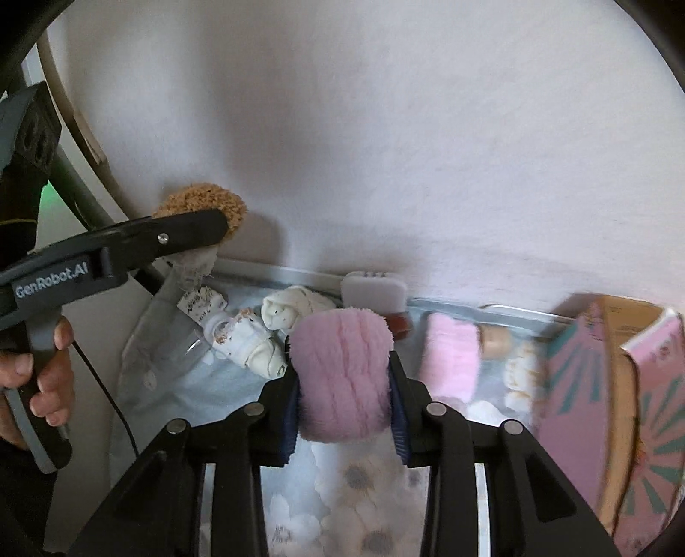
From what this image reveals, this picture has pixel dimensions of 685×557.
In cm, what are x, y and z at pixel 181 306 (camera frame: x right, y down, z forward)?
(-21.9, 2.4, 30.8)

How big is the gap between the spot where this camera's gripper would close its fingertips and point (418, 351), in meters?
0.132

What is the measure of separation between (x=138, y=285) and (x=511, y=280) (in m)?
0.437

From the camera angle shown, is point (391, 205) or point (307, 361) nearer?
point (307, 361)

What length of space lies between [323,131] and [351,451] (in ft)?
0.814

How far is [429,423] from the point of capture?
70mm

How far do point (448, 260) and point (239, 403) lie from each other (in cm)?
23.9

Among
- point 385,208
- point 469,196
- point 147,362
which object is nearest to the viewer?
point 469,196

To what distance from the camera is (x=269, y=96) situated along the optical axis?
0.124m

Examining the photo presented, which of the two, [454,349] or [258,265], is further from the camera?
[258,265]

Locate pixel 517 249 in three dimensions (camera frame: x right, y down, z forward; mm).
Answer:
(123, -28, 156)

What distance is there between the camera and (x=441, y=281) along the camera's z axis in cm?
21.6

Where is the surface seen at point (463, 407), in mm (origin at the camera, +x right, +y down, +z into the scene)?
(106, 105, 200)

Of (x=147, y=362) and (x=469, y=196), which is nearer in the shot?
(x=469, y=196)

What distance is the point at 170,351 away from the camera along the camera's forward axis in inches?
11.19

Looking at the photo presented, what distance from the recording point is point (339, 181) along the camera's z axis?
16.6cm

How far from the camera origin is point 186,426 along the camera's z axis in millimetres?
61

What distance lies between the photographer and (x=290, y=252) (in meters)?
0.253

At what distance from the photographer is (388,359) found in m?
0.106

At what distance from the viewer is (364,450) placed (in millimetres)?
200

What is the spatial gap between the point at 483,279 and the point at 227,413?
0.276 m

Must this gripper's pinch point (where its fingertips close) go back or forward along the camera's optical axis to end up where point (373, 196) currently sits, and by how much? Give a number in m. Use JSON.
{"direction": "forward", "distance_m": 0.038}

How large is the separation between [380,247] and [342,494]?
218 mm

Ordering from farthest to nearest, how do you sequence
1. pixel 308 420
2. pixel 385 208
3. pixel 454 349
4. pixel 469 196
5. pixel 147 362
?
pixel 147 362, pixel 454 349, pixel 385 208, pixel 469 196, pixel 308 420

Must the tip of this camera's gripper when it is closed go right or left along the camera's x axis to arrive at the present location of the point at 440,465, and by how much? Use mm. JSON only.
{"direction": "right", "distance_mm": 23}

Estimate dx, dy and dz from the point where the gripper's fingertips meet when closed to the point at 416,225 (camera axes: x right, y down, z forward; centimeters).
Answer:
(5.0, -8.0, 4.7)

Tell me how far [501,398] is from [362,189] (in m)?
0.219
